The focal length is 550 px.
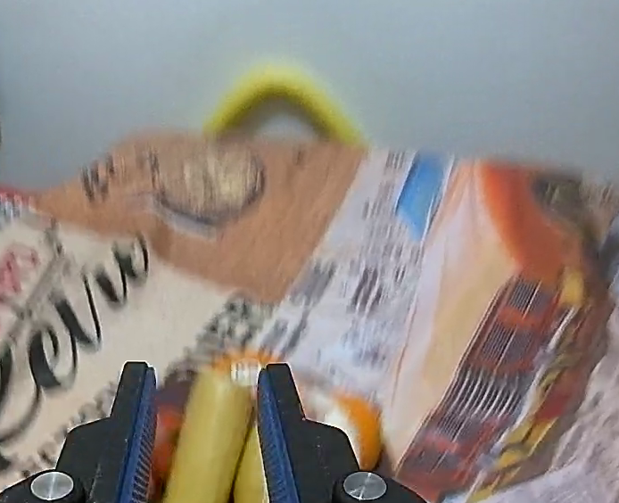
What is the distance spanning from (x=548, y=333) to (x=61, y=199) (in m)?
0.543

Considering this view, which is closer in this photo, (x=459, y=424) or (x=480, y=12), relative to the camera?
(x=459, y=424)

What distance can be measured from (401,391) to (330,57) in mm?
1083

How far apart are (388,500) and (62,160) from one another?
66.39 inches

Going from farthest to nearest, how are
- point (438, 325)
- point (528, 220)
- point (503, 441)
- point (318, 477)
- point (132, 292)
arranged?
point (528, 220) → point (132, 292) → point (438, 325) → point (503, 441) → point (318, 477)

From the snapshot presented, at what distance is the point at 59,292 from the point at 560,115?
1.276 meters

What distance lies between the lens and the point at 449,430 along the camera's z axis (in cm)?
36.8

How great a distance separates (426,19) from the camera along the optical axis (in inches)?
48.58

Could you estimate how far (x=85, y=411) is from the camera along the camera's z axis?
376 millimetres

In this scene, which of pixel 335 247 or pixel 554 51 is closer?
pixel 335 247

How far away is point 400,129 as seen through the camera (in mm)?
1389

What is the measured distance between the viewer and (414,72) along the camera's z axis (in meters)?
1.307

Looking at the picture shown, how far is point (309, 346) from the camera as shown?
1.489 ft

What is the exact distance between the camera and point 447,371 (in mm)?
416

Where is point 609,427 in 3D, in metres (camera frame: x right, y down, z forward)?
(0.232, 0.129, 0.358)

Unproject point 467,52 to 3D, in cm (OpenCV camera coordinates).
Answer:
(40.5, -48.0, 126.1)

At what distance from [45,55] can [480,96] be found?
1.191m

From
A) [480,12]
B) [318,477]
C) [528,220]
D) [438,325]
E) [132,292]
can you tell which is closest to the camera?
[318,477]

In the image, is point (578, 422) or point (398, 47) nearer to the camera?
point (578, 422)

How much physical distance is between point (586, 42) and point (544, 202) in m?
0.886

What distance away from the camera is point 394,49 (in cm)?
128.4

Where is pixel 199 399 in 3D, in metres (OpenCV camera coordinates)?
(-0.060, 0.084, 0.300)

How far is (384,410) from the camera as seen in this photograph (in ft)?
1.261
